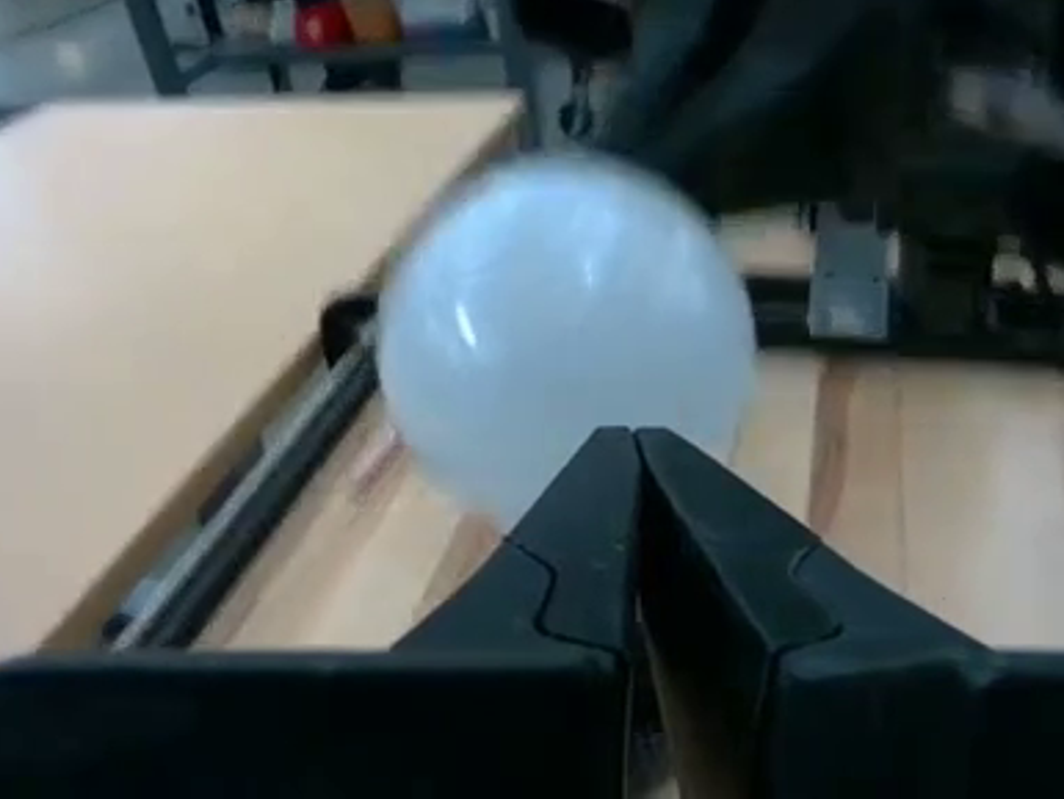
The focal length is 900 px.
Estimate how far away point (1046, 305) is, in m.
0.539
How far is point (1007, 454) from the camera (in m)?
0.473
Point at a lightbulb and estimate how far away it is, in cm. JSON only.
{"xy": [565, 316], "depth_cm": 12.0}
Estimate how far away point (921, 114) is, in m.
0.203
